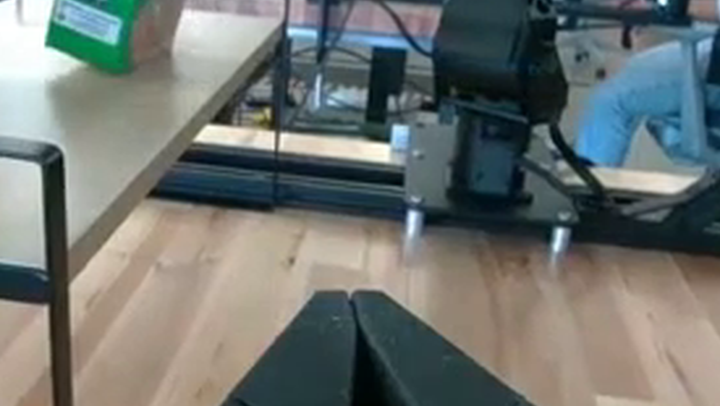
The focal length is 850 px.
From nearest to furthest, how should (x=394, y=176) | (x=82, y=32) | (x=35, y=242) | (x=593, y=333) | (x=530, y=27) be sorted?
(x=35, y=242) < (x=82, y=32) < (x=593, y=333) < (x=530, y=27) < (x=394, y=176)

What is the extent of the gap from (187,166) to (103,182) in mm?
396

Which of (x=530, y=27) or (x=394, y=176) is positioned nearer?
(x=530, y=27)

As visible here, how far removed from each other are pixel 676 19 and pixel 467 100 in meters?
1.22

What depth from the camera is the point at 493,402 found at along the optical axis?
0.07m

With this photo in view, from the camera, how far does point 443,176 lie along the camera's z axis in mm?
680

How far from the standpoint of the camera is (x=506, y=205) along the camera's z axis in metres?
0.65

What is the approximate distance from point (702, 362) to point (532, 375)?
0.11 metres

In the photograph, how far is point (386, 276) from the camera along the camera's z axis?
57.3 centimetres

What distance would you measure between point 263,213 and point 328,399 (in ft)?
1.90

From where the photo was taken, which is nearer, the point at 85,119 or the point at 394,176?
the point at 85,119

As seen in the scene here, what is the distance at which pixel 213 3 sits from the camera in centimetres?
161.1

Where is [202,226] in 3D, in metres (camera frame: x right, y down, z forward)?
(-0.116, 0.017, 0.617)

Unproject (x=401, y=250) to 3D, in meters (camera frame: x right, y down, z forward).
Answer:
(0.028, 0.033, 0.611)

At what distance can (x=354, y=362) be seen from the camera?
84 millimetres

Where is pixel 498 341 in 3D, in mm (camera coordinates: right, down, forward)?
(80, 81, 508)

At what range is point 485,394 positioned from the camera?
3.04 inches

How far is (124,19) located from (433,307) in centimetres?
25.7

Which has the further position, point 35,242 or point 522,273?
point 522,273

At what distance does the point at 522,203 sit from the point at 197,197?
0.25 m

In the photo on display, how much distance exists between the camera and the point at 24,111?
35.2 cm

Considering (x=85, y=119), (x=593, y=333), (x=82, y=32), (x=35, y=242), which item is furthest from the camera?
(x=593, y=333)

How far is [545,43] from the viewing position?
0.61 m
